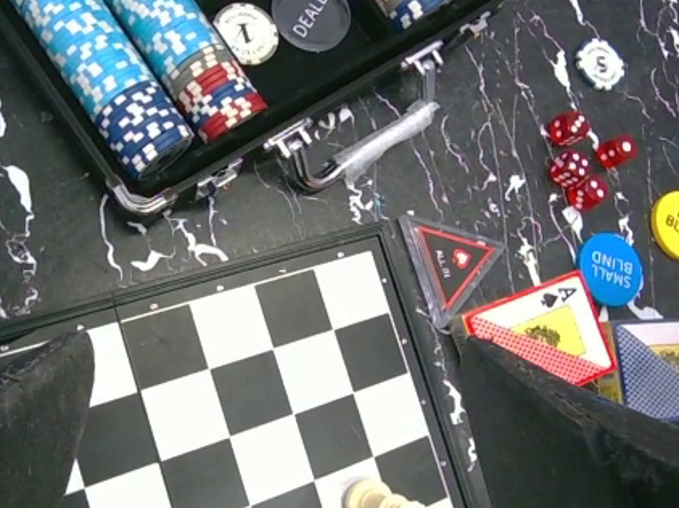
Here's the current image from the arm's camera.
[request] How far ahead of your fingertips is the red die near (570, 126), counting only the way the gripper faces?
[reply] Approx. 26.2cm
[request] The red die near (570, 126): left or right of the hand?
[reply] Right
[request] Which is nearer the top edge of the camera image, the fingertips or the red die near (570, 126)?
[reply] The red die near (570, 126)
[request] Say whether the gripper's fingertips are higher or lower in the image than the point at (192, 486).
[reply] Higher
